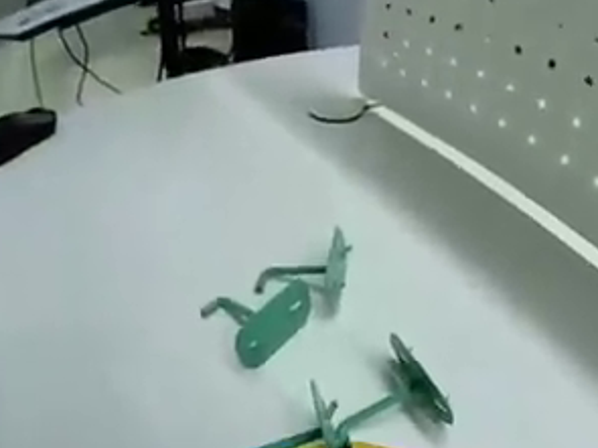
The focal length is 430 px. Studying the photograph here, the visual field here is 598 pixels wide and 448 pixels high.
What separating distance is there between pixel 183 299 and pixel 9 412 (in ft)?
0.353

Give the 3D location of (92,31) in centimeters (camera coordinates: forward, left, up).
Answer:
(353.1, 204.4, 188.2)

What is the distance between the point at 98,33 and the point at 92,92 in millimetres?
1255

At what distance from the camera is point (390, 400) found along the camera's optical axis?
0.516 ft

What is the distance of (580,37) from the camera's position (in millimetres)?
179

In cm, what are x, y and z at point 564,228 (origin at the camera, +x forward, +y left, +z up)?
(24.0, -17.1, -0.1)

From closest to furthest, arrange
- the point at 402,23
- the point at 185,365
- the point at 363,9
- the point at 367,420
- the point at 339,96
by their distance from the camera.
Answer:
the point at 367,420, the point at 185,365, the point at 402,23, the point at 363,9, the point at 339,96

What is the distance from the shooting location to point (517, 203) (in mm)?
262

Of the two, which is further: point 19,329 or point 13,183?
point 13,183

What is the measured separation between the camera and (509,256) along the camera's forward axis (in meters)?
0.223

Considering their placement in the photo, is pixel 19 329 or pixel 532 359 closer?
pixel 532 359

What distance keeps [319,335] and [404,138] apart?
0.205m

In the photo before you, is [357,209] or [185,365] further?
[357,209]

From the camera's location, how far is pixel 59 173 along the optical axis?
31.6 cm

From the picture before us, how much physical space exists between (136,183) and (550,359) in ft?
0.926

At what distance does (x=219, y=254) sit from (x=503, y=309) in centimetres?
15.3

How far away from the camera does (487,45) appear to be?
240 millimetres

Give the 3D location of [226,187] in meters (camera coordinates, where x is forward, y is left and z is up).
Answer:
(0.286, 0.049, 0.025)

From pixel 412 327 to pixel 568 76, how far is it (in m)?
0.165

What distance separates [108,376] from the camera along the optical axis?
0.171 m

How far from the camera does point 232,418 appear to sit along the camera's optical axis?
156mm

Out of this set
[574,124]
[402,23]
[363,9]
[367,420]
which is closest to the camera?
[367,420]

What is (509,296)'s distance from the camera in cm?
20.0
